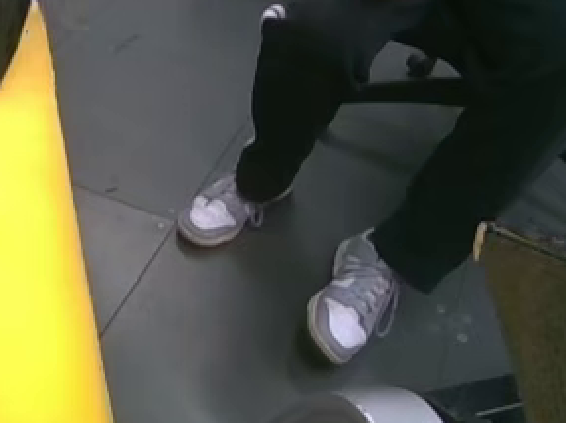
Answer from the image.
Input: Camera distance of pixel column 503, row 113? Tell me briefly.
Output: From the viewpoint of this photo, pixel column 503, row 113 is 1088 mm away.
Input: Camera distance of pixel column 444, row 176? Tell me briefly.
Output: From the viewpoint of this photo, pixel column 444, row 176 is 1143 mm away.
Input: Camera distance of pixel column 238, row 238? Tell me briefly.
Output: From the viewpoint of this photo, pixel column 238, row 238 is 1311 mm away.
